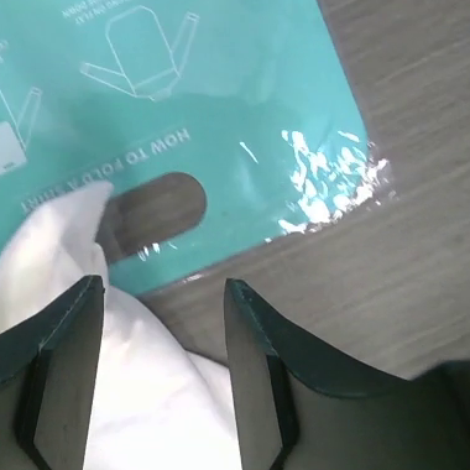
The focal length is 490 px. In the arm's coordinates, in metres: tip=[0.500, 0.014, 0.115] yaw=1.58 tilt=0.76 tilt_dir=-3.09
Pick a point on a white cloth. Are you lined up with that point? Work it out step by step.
White cloth: pixel (162, 463)
Spot straight below the gripper: (173, 244)
Error right in the image ≈ -0.005 m
Error up in the image ≈ -0.120 m
Image right, in the arm's axes = (cos(yaw), sin(yaw)) = (cos(1.58), sin(1.58)) = (-0.009, 1.000)
Image up, in the arm's axes = (-sin(yaw), cos(yaw)) = (-1.000, -0.009)
Move = error right × image right + error up × image up = -0.005 × (-0.009, 1.000) + (-0.120) × (-1.000, -0.009) = (0.120, -0.004) m
Target = tip + move = (0.500, 0.014) + (0.120, -0.004) = (0.620, 0.010) m
Length of the move = √(0.120² + (-0.004)²) = 0.120 m
Lined up (within 0.02 m)? 0.120 ≥ 0.02, so no
